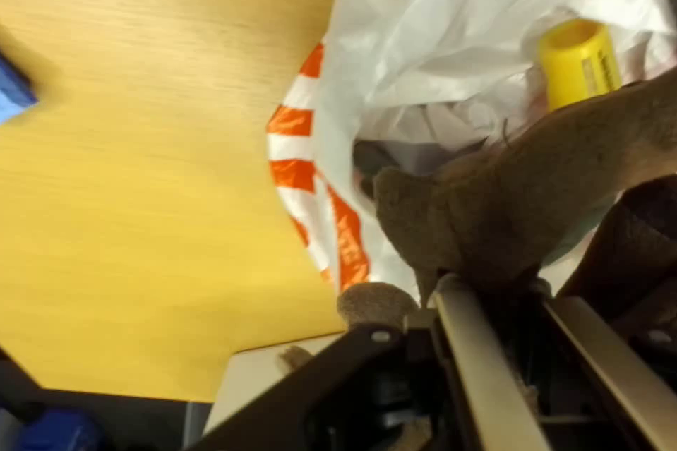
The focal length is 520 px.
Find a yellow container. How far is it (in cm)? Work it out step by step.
Location: (574, 61)
Opposite edges: (541, 70), (613, 52)
Size in pixels = √((613 - 541)² + (70 - 52)²) = 74 px
Actual size ≈ 3.9 cm
Depth = focal length × actual size / size in pixels = 520 × 3.9 / 74 = 27.4 cm
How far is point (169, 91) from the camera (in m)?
0.360
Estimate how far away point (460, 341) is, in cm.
10.9
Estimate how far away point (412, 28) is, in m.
0.247
